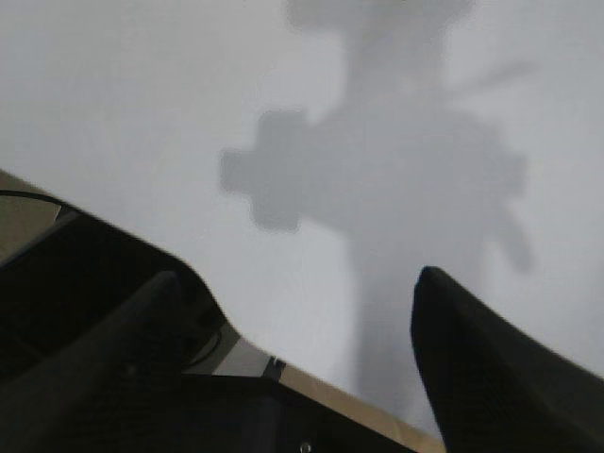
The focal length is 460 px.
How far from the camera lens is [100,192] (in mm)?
215

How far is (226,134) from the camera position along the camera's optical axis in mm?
207

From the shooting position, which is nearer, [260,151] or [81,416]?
[81,416]

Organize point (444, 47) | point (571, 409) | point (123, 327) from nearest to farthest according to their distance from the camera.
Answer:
point (571, 409)
point (123, 327)
point (444, 47)

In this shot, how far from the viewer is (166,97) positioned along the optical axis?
0.209m

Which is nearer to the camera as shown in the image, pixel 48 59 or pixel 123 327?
pixel 123 327

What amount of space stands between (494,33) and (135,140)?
16.3cm

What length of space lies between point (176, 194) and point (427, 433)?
0.156 metres

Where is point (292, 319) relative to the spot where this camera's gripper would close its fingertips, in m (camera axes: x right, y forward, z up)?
(-0.004, 0.091, -0.025)

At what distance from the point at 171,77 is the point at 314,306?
121 millimetres

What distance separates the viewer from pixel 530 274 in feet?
0.660

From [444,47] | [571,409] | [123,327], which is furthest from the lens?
[444,47]

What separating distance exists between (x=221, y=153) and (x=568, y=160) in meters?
0.149

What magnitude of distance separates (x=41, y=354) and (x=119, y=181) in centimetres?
9.2

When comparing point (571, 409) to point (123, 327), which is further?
point (123, 327)

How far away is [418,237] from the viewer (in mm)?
204

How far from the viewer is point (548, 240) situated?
19.9cm

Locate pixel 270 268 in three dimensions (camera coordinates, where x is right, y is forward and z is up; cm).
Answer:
(-1.5, 21.1, -2.7)

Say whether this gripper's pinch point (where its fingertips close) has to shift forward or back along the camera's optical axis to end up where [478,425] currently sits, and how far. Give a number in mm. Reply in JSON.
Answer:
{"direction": "back", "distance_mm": 36}

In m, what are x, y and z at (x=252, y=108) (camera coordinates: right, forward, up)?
(-0.023, 0.206, 0.045)

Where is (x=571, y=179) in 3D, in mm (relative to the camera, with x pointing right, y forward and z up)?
(112, 197, 12)

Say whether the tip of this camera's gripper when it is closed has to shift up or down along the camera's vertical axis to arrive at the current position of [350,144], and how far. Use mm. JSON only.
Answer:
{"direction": "up", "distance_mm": 54}

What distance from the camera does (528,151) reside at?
0.647 ft

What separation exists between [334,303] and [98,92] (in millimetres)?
143

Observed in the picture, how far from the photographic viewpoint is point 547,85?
19.5 cm

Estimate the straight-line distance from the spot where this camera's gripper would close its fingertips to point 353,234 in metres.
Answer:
0.089

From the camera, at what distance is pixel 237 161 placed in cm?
20.8
